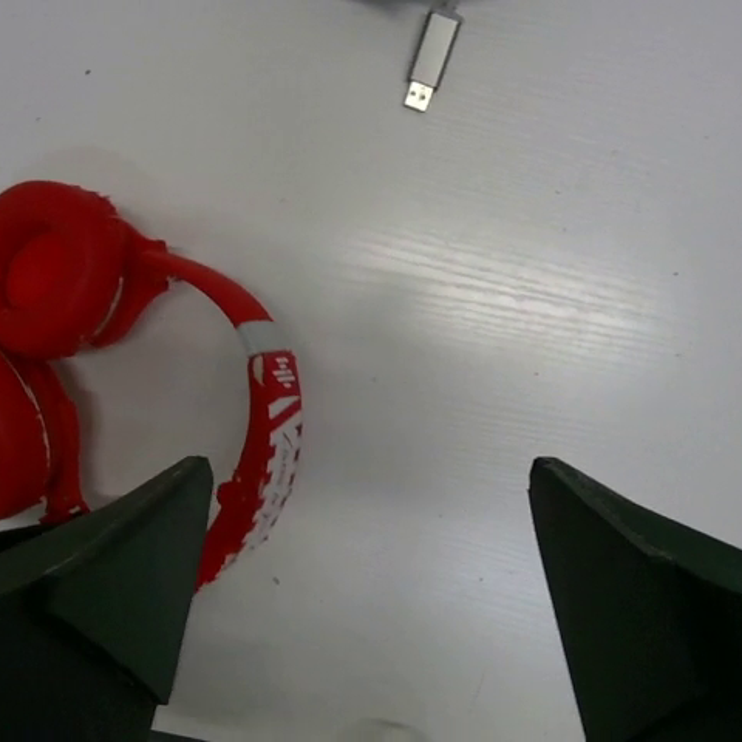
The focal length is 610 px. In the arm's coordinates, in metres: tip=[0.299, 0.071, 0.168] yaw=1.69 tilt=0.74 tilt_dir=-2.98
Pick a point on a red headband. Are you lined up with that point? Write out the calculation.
Red headband: at (269, 418)
Going straight down, the gripper lands at: (384, 379)
Offset right in the picture ≈ -0.047 m
Offset up in the picture ≈ -0.007 m
Picture right, in the arm's axes = (cos(yaw), sin(yaw)) = (cos(1.69), sin(1.69)) = (-0.119, 0.993)
Picture up, in the arm's axes = (-sin(yaw), cos(yaw)) = (-0.993, -0.119)
Move = offset right × picture right + offset up × picture up = -0.047 × (-0.119, 0.993) + (-0.007) × (-0.993, -0.119) = (0.013, -0.046) m
Target = tip + move = (0.299, 0.071) + (0.013, -0.046) = (0.312, 0.025) m
Length of the move = √(0.013² + (-0.046)²) = 0.048 m
Lined up (within 0.02 m)? 0.048 ≥ 0.02, so no
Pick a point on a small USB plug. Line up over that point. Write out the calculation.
Small USB plug: at (432, 59)
Going straight down, the gripper lands at: (384, 379)
Offset right in the picture ≈ 0.025 m
Offset up in the picture ≈ 0.163 m
Picture right, in the arm's axes = (cos(yaw), sin(yaw)) = (cos(1.69), sin(1.69)) = (-0.119, 0.993)
Picture up, in the arm's axes = (-sin(yaw), cos(yaw)) = (-0.993, -0.119)
Move = offset right × picture right + offset up × picture up = 0.025 × (-0.119, 0.993) + 0.163 × (-0.993, -0.119) = (-0.165, 0.005) m
Target = tip + move = (0.299, 0.071) + (-0.165, 0.005) = (0.134, 0.076) m
Length of the move = √((-0.165)² + 0.005²) = 0.165 m
Lined up before moving (within 0.02 m)? 0.165 ≥ 0.02, so no
